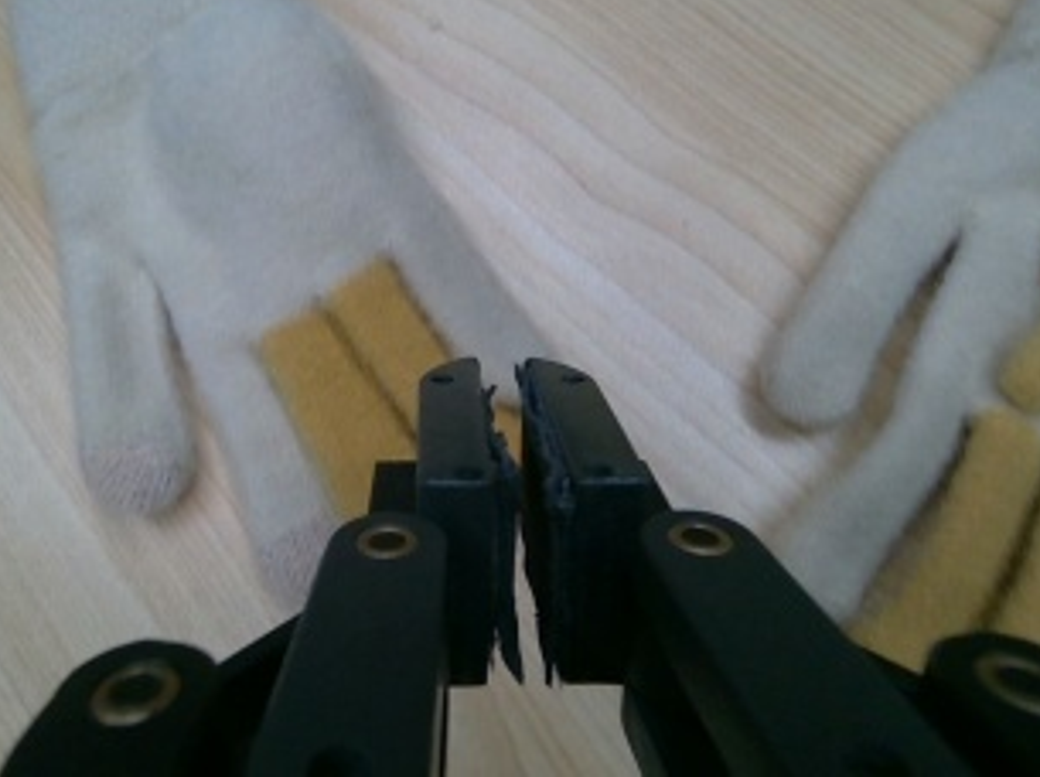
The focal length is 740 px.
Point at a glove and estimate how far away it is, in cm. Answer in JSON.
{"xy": [260, 236], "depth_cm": 19.1}
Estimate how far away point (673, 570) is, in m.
0.065
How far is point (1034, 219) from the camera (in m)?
0.179
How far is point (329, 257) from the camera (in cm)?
18.8
